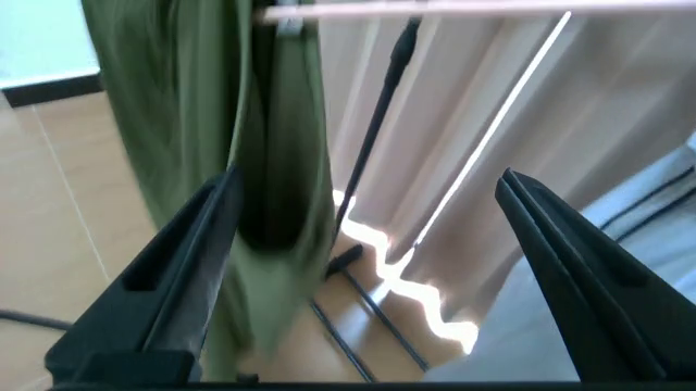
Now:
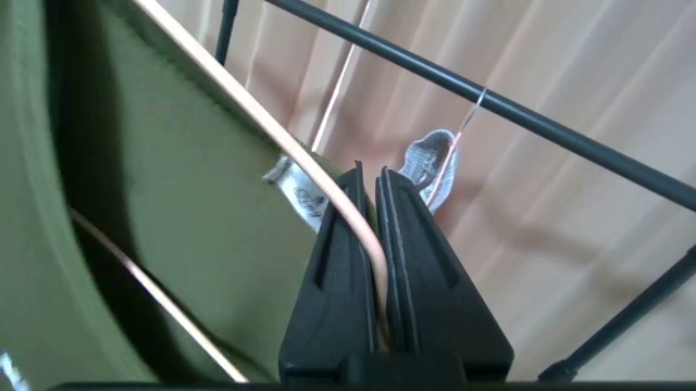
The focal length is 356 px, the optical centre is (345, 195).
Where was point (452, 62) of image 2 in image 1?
out of view
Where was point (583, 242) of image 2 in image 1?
out of view
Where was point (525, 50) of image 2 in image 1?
out of view
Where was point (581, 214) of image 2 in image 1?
out of view
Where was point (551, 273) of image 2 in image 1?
out of view
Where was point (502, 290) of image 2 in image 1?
out of view
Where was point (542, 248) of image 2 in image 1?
out of view
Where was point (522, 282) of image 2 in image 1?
out of view
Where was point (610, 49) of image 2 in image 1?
out of view
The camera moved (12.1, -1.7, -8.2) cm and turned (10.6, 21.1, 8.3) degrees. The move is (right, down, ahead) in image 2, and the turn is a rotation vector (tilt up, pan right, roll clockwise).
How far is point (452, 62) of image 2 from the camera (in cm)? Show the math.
Match in image 1: out of view, so can't triangulate
Depth: about 65.6 cm
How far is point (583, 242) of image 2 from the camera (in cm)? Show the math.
Match in image 1: out of view, so can't triangulate
Depth: about 72.2 cm
